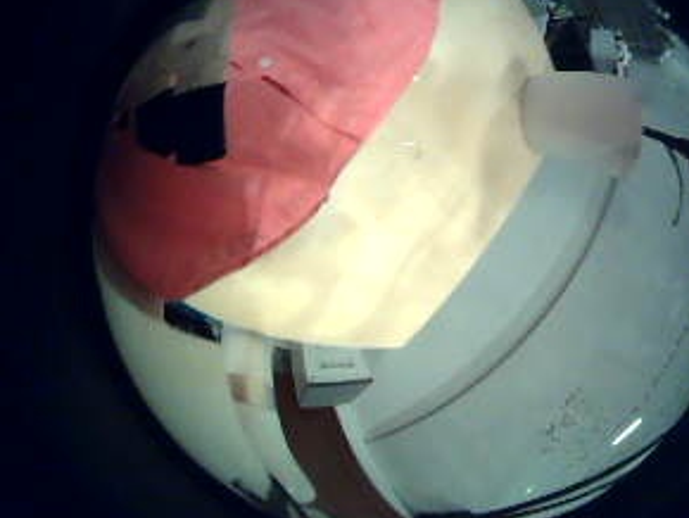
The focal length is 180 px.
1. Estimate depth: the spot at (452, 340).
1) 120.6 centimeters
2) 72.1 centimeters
2)
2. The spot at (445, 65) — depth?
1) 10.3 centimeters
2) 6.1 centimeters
1)
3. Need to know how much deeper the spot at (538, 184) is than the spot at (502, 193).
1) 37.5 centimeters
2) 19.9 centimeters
2)
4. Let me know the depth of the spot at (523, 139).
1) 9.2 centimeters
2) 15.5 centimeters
2)
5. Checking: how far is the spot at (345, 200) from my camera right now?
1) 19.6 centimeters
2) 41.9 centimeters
1)
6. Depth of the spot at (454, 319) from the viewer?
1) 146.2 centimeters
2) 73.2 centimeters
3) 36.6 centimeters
2)
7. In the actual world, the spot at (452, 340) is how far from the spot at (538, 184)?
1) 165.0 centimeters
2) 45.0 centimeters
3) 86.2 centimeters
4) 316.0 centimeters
3)
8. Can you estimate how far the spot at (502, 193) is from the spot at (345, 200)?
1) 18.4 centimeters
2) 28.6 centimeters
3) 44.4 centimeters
2)
